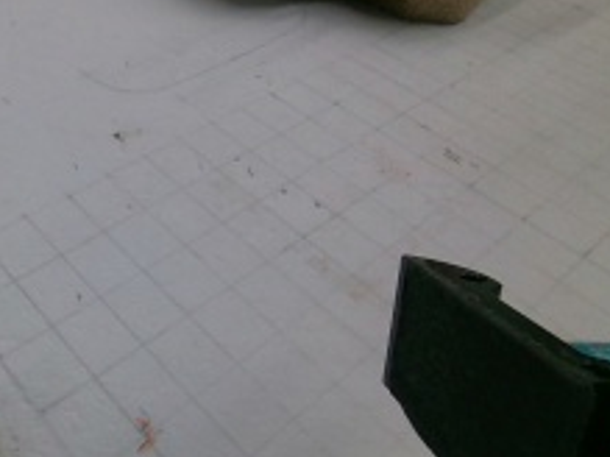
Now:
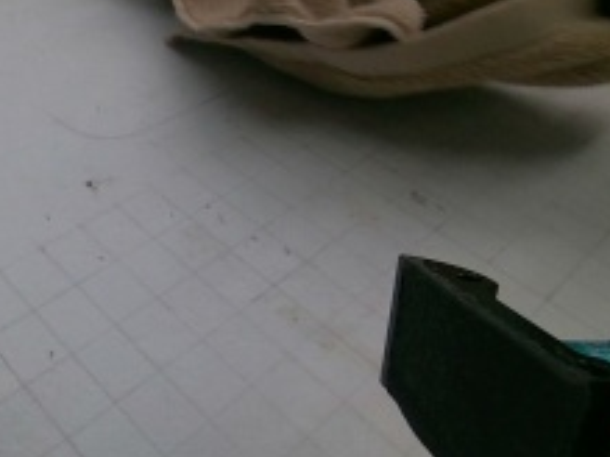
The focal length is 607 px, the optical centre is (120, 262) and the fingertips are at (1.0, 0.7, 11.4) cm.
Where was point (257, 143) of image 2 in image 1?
[287, 99]
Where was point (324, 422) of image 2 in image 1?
[353, 368]
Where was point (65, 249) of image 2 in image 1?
[93, 197]
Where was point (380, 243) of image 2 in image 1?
[411, 199]
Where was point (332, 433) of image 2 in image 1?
[362, 379]
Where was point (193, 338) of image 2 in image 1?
[221, 285]
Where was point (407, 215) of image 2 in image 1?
[440, 172]
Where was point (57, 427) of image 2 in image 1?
[84, 367]
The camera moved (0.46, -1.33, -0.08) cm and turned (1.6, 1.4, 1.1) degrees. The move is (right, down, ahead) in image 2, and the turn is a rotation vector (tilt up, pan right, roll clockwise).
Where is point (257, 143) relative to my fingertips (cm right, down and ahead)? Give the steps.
In image 1: (287, 99)
Lens distortion: small
Without the rotation = (287, 99) rotated by (-1.6, -1.4, -1.1) degrees = (267, 115)
Disparity in y = 115 - 143 = -28 px
Pixels from centre = 115 - 262 = -147 px
Depth = (focal length * move down - pixels from centre * move ahead) / disparity = (607 * (-1.33) - (-147) * (-0.08)) / (-28) = (-807.31 - 11.76) / (-28) = -819.07 / (-28) = 29.3 cm
Right of the camera = (x - centre x) * depth / focal length = (257 - 120) * 29.3 / 607 = 6.6 cm
Down from the camera = (y - centre y) * depth / focal length = (143 - 262) * 29.3 / 607 = -5.7 cm
Offset = (right, down, depth) - fingertips = (6.6, -5.7, 29.3) - (1.0, 0.7, 11.4) = (5.6, -6.4, 17.9) cm
Between the fingers? no
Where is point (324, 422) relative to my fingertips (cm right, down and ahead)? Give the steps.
In image 1: (353, 368)
Lens distortion: small
Without the rotation = (353, 368) rotated by (-1.6, -1.4, -1.1) degrees = (339, 380)
Disparity in y = 380 - 422 = -42 px
Pixels from centre = 380 - 262 = 118 px
Depth = (focal length * move down - pixels from centre * move ahead) / disparity = (607 * (-1.33) - 118 * (-0.08)) / (-42) = (-807.31 - (-9.44)) / (-42) = -797.87 / (-42) = 19.0 cm
Right of the camera = (x - centre x) * depth / focal length = (324 - 120) * 19.0 / 607 = 6.4 cm
Down from the camera = (y - centre y) * depth / focal length = (422 - 262) * 19.0 / 607 = 5.0 cm
Offset = (right, down, depth) - fingertips = (6.4, 5.0, 19.0) - (1.0, 0.7, 11.4) = (5.4, 4.3, 7.6) cm
Between the fingers? no
